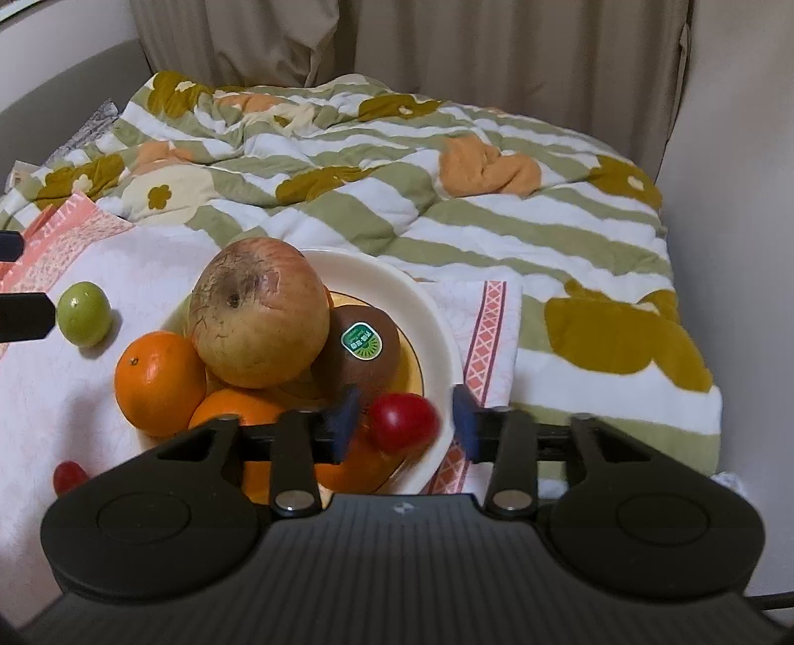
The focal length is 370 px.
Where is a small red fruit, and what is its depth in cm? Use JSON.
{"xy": [405, 422], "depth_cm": 14.7}
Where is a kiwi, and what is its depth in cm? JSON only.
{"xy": [363, 348], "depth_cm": 19.1}
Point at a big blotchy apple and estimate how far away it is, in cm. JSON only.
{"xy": [261, 313], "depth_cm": 14.7}
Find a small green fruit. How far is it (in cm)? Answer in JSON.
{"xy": [85, 313], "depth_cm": 21.4}
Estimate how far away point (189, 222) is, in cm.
64.8
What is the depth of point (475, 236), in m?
0.62
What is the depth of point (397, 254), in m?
0.58
